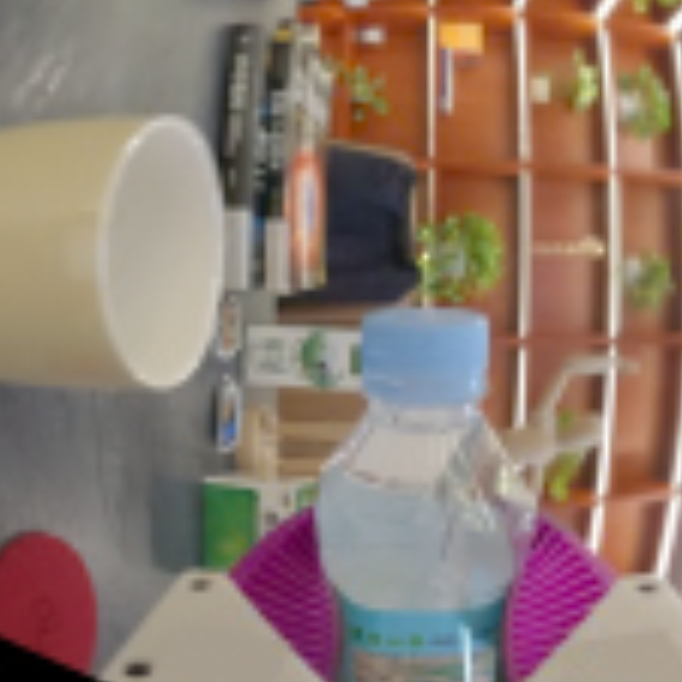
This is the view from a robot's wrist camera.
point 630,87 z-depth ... 206.3 centimeters
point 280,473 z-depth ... 47.6 centimeters
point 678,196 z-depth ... 220.0 centimeters
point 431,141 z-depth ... 235.6 centimeters
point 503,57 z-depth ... 227.7 centimeters
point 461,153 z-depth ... 237.0 centimeters
